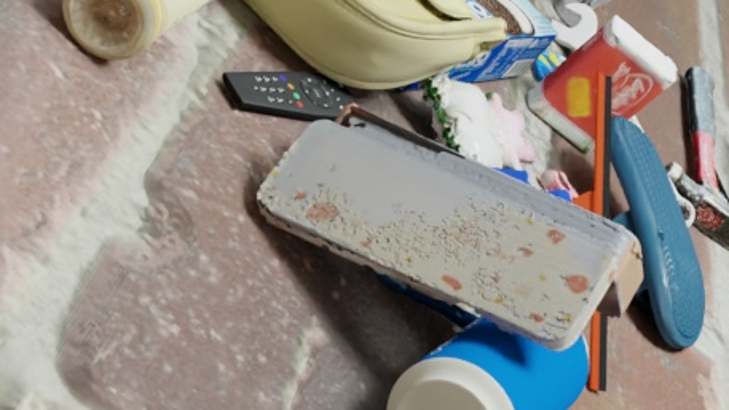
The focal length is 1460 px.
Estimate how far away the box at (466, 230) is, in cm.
89.0
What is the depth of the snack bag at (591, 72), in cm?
128.1
